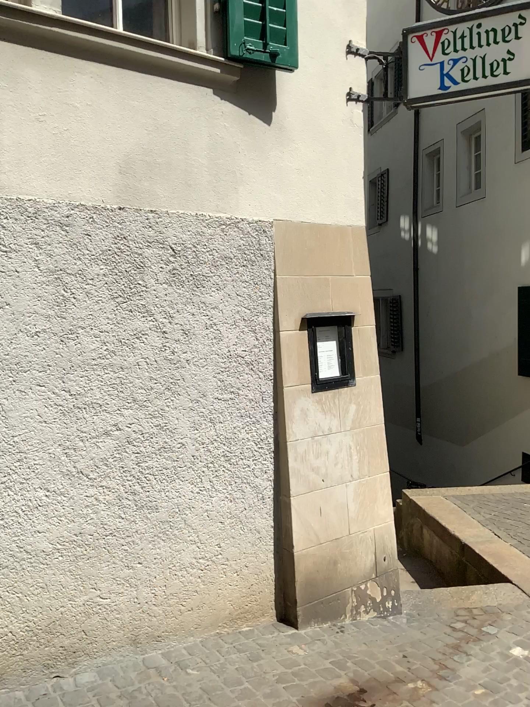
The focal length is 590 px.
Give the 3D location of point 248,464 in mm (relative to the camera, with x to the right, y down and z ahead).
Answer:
(-94, 602, 3152)

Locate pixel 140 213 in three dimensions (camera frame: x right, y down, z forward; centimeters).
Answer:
(-57, -63, 269)

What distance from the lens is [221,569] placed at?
308 centimetres

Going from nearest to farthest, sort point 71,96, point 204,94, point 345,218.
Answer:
point 71,96 → point 204,94 → point 345,218

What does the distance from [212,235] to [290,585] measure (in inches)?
75.7

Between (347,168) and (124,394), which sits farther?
(347,168)

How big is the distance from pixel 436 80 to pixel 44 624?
3.38m

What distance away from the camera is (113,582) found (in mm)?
2709

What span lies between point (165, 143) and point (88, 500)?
5.47ft

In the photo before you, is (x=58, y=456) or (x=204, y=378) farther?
(x=204, y=378)

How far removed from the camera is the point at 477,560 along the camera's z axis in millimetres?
4660

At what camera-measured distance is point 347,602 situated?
11.2 feet

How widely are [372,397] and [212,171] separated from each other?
161cm

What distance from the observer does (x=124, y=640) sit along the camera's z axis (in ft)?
9.02

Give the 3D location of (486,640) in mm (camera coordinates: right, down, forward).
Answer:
(1228, 1615, 3293)

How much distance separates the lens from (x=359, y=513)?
11.5 ft

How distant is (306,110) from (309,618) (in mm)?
2828

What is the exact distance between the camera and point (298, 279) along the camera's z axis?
10.7ft

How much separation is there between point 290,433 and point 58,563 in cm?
131

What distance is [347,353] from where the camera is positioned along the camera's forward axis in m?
3.50

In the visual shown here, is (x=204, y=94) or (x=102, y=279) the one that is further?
(x=204, y=94)

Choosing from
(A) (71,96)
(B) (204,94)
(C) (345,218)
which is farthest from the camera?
(C) (345,218)

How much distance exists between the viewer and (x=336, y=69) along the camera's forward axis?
3.38 metres
